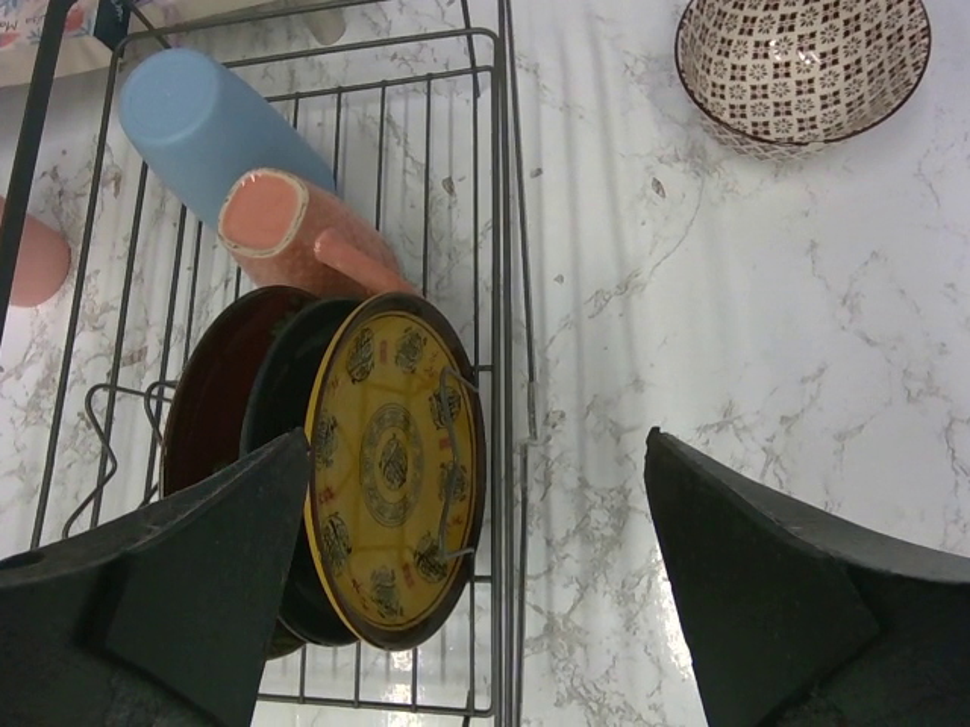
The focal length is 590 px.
- Sideways distance, fingertips to the tall pink cup at (46, 253)?
- I'd say 30.1 centimeters to the left.
- Q: lateral offset of the patterned bowl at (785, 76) from the end effector's fingertips.
- 17.9 centimeters to the right.
- Are my finger tips less than 5 centimeters off from the black-yellow plate at (388, 461)? Answer yes or no.
- no
- distance from fingertips to the light blue cup at (197, 121)?
- The light blue cup at (197, 121) is 21.4 centimeters away.
- hand lined up w/ the small pink mug at (288, 230) to within 3.9 centimeters? Answer yes or no.
- no
- Tell me whether the jaws would still fall short of the small pink mug at (288, 230) once pushed 20 centimeters along their axis. Answer yes or no.
- no
